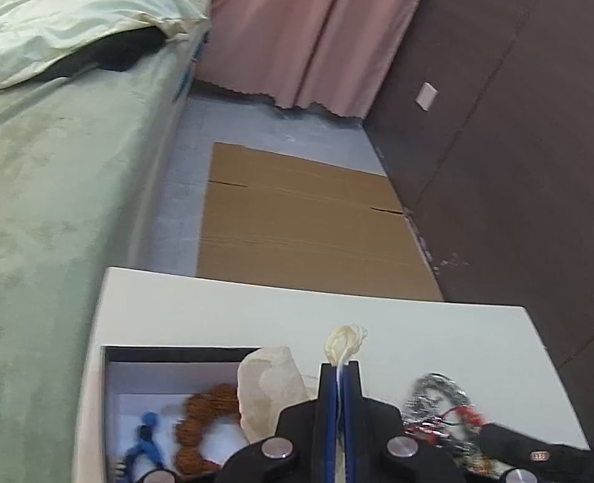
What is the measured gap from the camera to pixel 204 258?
94.0 cm

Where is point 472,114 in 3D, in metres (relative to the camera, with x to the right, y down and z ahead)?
(0.527, -0.404, 1.049)

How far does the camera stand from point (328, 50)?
1.46 metres

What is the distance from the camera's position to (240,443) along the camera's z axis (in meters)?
0.22

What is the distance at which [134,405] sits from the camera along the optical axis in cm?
21.3

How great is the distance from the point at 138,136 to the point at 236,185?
0.72m

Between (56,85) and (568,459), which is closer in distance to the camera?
(568,459)

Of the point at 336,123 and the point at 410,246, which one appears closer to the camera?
the point at 410,246

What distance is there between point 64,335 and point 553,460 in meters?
0.31

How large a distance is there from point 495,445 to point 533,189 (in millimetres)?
830

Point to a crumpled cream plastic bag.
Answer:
[277,383]

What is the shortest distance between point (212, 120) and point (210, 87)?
13.60 inches

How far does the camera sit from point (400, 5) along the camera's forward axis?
1.34 meters

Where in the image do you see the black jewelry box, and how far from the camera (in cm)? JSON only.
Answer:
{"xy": [177, 353], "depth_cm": 19.9}

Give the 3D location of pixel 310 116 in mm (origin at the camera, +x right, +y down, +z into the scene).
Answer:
(52, -590, 1748)

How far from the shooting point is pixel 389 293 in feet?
3.40

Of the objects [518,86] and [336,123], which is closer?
[518,86]

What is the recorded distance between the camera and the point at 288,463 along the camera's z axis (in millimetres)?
72

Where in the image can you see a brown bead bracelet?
(202, 424)

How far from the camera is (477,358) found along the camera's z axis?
0.33 metres
